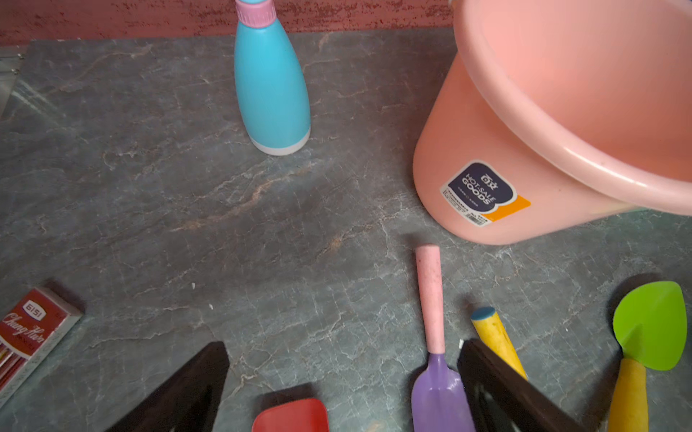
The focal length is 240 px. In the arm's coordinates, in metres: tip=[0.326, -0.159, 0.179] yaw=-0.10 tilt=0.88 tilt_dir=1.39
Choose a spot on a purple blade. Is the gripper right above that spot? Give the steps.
Purple blade: at (440, 410)
Spot straight below the gripper: (327, 336)
Gap right in the picture ~ 0.109 m
Gap up in the picture ~ -0.060 m
Picture right, in the arm's axes = (cos(yaw), sin(yaw)) = (cos(-0.10), sin(-0.10)) = (0.995, -0.100)
Picture up, in the arm's axes = (-sin(yaw), cos(yaw)) = (0.100, 0.995)
Move = gap right * picture right + gap up * picture up = 0.109 * (0.995, -0.100) + (-0.060) * (0.100, 0.995) = (0.102, -0.071) m
New position = tip + move = (0.326, -0.159) + (0.102, -0.071) = (0.428, -0.230) m
Distance to move = sqrt(0.102**2 + (-0.071)**2) = 0.124 m
Lined up (within 0.02 m)? 0.124 >= 0.02, so no
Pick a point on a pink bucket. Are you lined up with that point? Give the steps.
Pink bucket: at (556, 140)
Spot straight below the gripper: (327, 336)
Gap right in the picture ~ 0.109 m
Gap up in the picture ~ 0.090 m
Picture right, in the arm's axes = (cos(yaw), sin(yaw)) = (cos(-0.10), sin(-0.10)) = (0.995, -0.100)
Picture up, in the arm's axes = (-sin(yaw), cos(yaw)) = (0.100, 0.995)
Move = gap right * picture right + gap up * picture up = 0.109 * (0.995, -0.100) + 0.090 * (0.100, 0.995) = (0.117, 0.079) m
New position = tip + move = (0.326, -0.159) + (0.117, 0.079) = (0.443, -0.080) m
Distance to move = sqrt(0.117**2 + 0.079**2) = 0.141 m
Lined up (within 0.02 m)? 0.141 >= 0.02, so no
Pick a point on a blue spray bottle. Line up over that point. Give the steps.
Blue spray bottle: at (270, 81)
Spot straight below the gripper: (327, 336)
Gap right in the picture ~ -0.064 m
Gap up in the picture ~ 0.212 m
Picture right, in the arm's axes = (cos(yaw), sin(yaw)) = (cos(-0.10), sin(-0.10)) = (0.995, -0.100)
Picture up, in the arm's axes = (-sin(yaw), cos(yaw)) = (0.100, 0.995)
Move = gap right * picture right + gap up * picture up = -0.064 * (0.995, -0.100) + 0.212 * (0.100, 0.995) = (-0.042, 0.217) m
New position = tip + move = (0.326, -0.159) + (-0.042, 0.217) = (0.284, 0.058) m
Distance to move = sqrt((-0.042)**2 + 0.217**2) = 0.221 m
Lined up already (within 0.02 m)? 0.221 >= 0.02, so no
